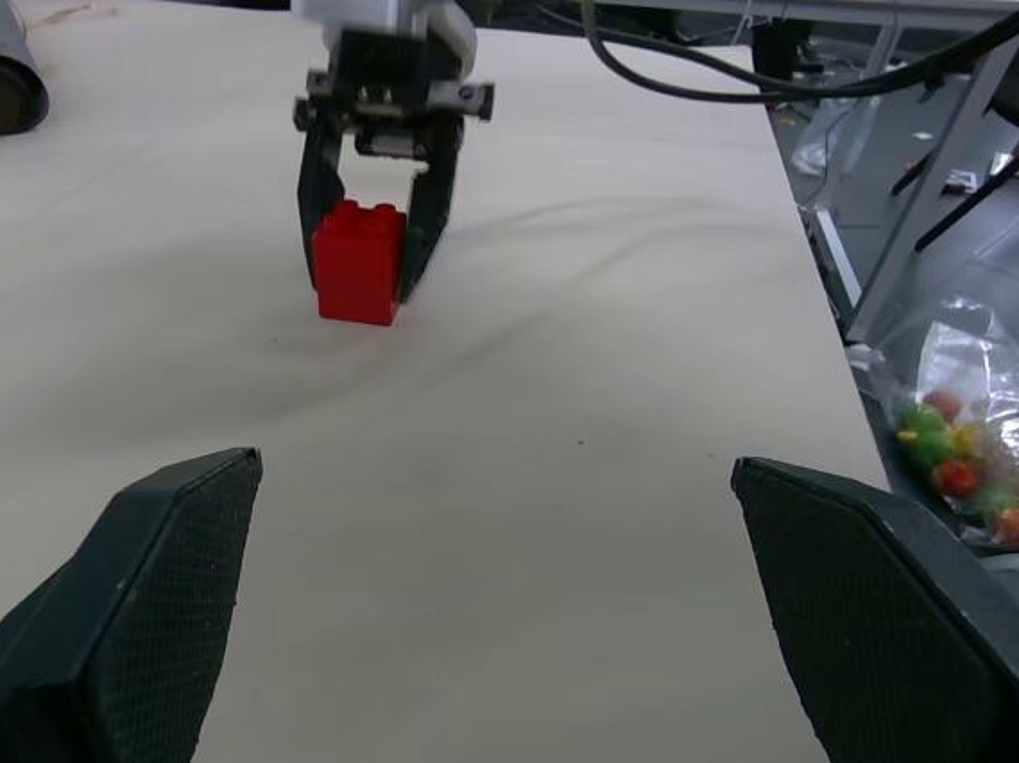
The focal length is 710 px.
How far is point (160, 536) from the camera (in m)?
0.069
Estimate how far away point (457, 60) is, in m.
0.284
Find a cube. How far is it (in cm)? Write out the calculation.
Pixel: (362, 267)
Edges: (350, 320), (361, 208)
Span in pixels = sqrt((361 - 350)^2 + (320 - 208)^2) = 113 px
Actual span ≈ 4.6 cm
Distance from the camera = focal length * actual span / span in pixels = 710 * 4.6 / 113 = 28.9 cm
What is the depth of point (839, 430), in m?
0.258
